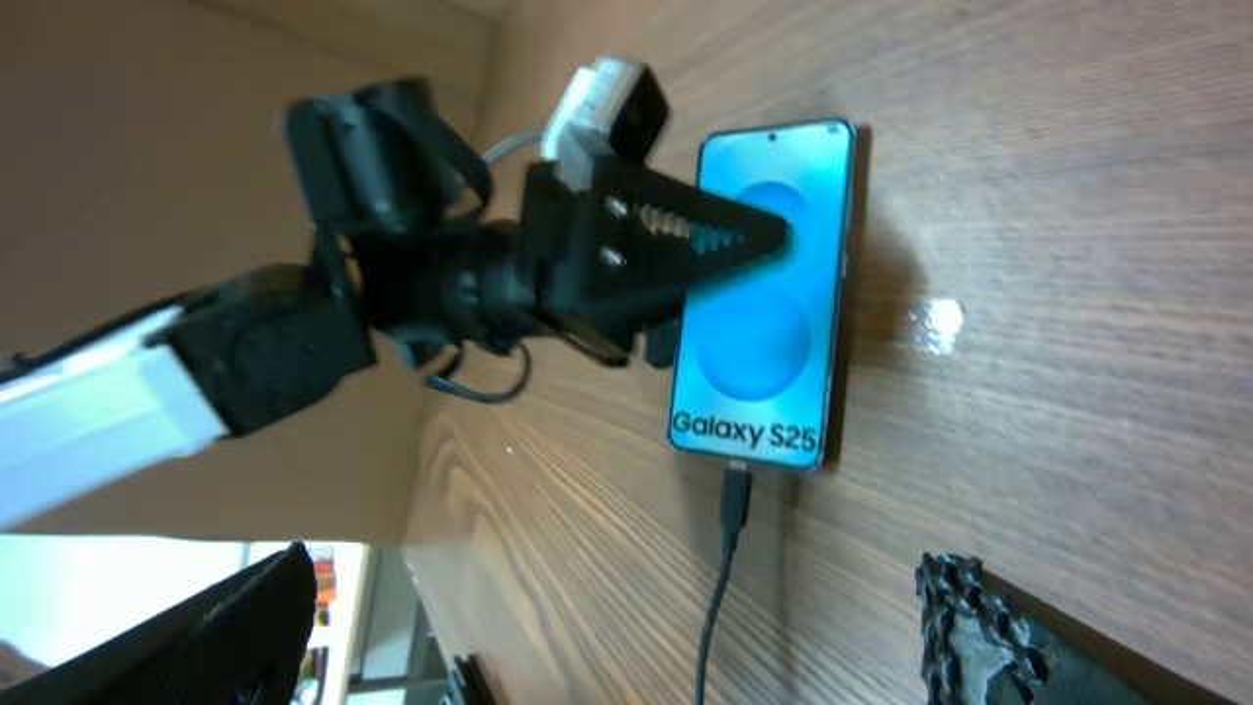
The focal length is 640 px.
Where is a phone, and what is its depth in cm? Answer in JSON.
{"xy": [754, 369], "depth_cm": 26.9}
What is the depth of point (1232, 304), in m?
0.151
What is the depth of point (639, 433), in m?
0.383
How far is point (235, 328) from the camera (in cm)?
24.3
